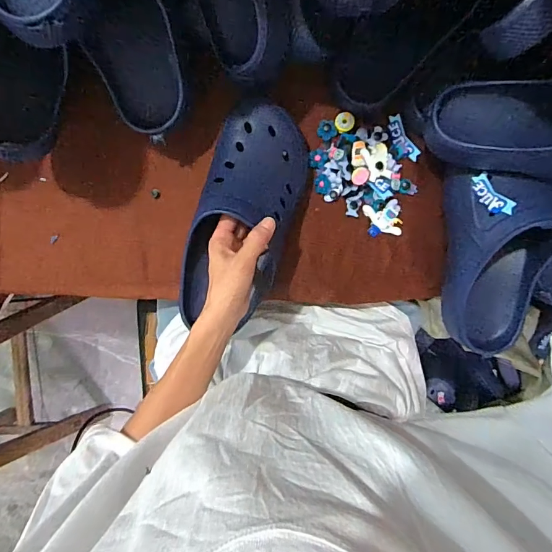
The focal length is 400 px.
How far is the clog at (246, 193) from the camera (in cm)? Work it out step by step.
Endpoints: (258, 102), (190, 328)
Actual size ≈ 28.1 cm
Apparent size = sqrt((258 - 190)^2 + (328 - 102)^2) = 236 px
Depth = focal length * actual size / apparent size = 400 * 28.1 / 236 = 47.6 cm
